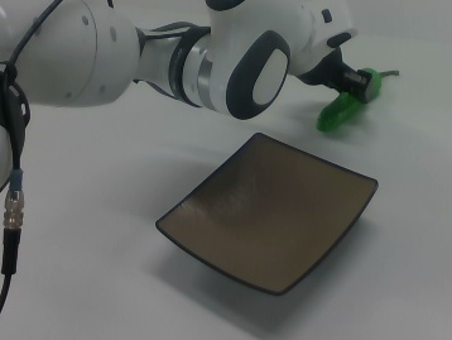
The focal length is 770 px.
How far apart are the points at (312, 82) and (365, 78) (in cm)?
7.5
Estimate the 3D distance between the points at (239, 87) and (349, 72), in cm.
23.4
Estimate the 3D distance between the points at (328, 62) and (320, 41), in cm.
6.5
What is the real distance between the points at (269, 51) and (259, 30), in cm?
2.7
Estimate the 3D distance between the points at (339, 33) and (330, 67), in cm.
7.6
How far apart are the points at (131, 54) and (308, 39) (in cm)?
30.0
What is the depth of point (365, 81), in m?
1.07
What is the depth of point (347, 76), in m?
1.07
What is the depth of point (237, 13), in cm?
88.4
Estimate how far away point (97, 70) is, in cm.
70.5
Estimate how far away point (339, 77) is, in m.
1.07
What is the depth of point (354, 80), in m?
1.07
